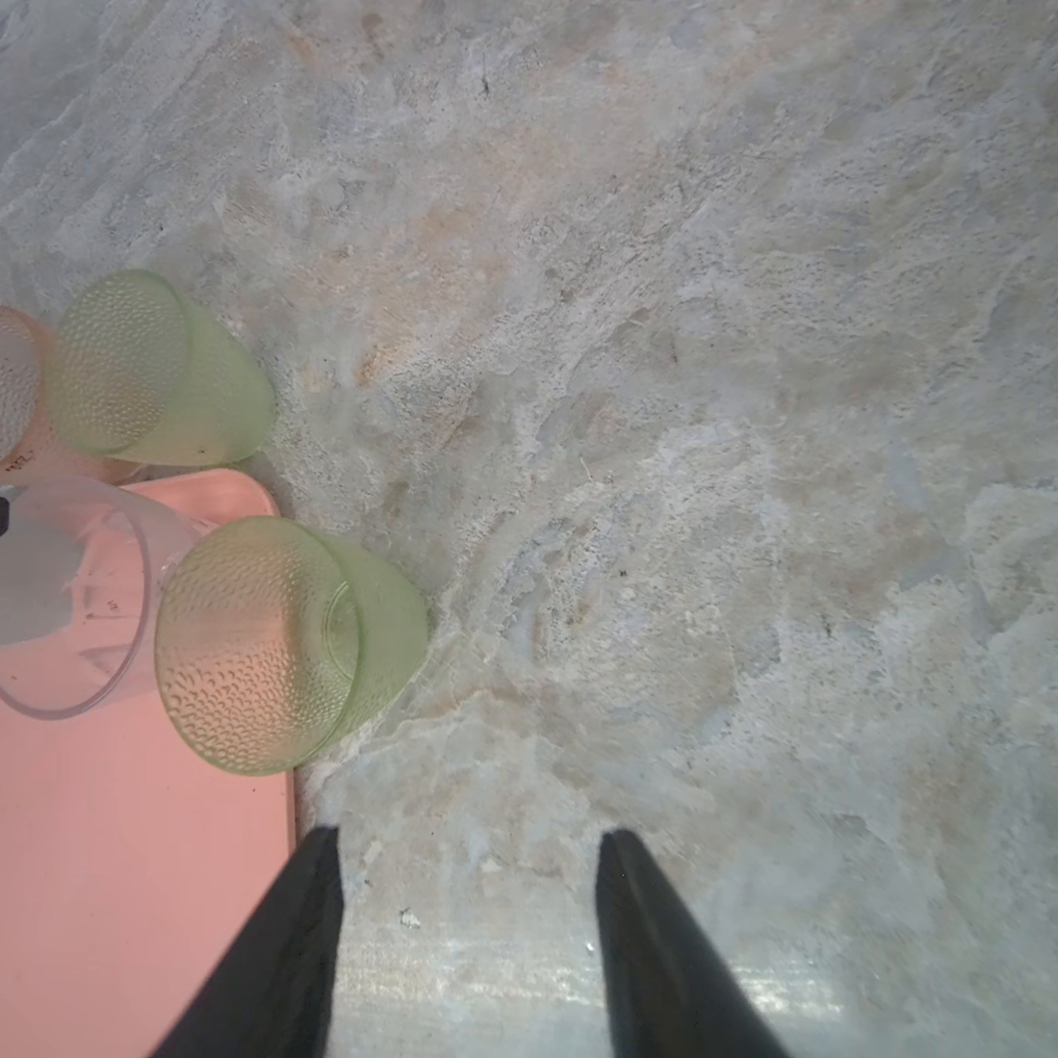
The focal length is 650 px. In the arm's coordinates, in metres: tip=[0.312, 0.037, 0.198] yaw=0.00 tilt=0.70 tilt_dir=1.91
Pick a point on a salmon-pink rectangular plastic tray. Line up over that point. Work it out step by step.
Salmon-pink rectangular plastic tray: pixel (65, 864)
Where the gripper would land: (587, 708)
Offset right in the image ≈ -0.263 m
Offset up in the image ≈ -0.077 m
Image right, in the arm's axes = (cos(yaw), sin(yaw)) = (cos(0.00), sin(0.00)) = (1.000, 0.000)
Image up, in the arm's axes = (-sin(yaw), cos(yaw)) = (0.000, 1.000)
Move = offset right · image right + offset up · image up = -0.263 · (1.000, 0.000) + (-0.077) · (0.000, 1.000) = (-0.263, -0.077) m
New position = tip + move = (0.312, 0.037) + (-0.263, -0.077) = (0.049, -0.040) m
Distance to move = √((-0.263)² + (-0.077)²) = 0.274 m
Lined up to begin with (within 0.02 m)? 0.274 ≥ 0.02, so no
